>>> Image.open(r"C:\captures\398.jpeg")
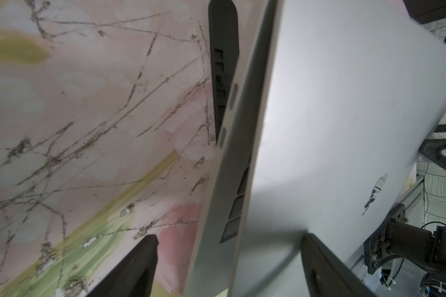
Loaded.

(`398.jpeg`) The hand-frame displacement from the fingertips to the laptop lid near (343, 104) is 42 millimeters to the right, 67 millimeters up and 5 millimeters forward.
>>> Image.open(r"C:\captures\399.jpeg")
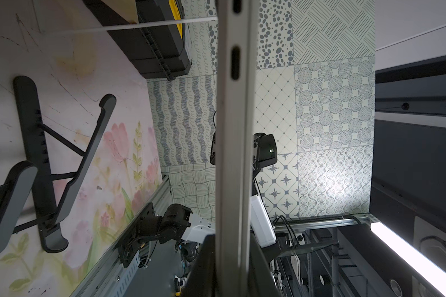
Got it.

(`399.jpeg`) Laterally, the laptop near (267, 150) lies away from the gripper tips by 94 millimeters to the right.
